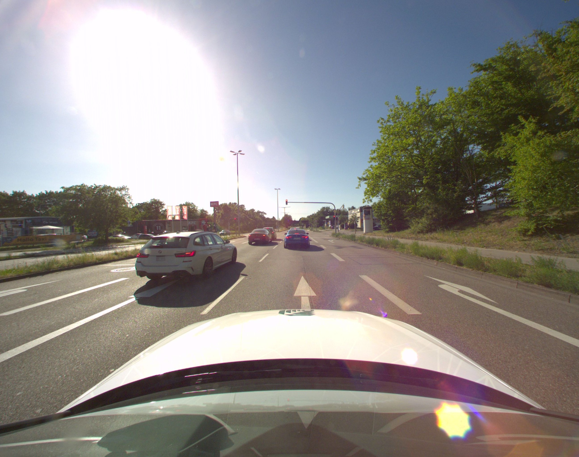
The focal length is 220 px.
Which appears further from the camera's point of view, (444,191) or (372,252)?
(444,191)

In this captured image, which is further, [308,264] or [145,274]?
[308,264]

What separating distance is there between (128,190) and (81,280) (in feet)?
108

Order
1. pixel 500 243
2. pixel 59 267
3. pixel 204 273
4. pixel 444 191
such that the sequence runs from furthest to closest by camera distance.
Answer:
pixel 444 191
pixel 500 243
pixel 59 267
pixel 204 273

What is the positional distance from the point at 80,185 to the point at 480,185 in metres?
45.7

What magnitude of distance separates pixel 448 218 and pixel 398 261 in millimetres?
11372

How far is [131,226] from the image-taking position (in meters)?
79.9

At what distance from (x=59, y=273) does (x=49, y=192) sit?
104 meters

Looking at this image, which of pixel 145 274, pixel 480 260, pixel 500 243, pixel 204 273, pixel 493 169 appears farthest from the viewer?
pixel 493 169

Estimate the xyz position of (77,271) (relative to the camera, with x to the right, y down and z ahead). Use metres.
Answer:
(-8.49, 1.70, 8.52)

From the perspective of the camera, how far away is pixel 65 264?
8.70 meters

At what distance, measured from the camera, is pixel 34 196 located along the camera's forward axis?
68.8m

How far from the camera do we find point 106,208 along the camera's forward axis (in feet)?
99.5

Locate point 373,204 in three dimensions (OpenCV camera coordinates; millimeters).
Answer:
(10434, -2909, 28300)

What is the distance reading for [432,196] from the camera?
63.3 feet

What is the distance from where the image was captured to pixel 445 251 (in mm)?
9798

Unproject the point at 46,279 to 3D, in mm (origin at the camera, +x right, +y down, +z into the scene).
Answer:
(-8175, 1688, 7157)

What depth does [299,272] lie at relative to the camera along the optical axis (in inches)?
289

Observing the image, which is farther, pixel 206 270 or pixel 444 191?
pixel 444 191

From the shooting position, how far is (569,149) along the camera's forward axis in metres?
9.65

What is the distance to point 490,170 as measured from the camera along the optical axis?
15247 millimetres

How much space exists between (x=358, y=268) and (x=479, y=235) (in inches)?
406

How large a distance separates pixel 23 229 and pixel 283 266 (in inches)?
1805
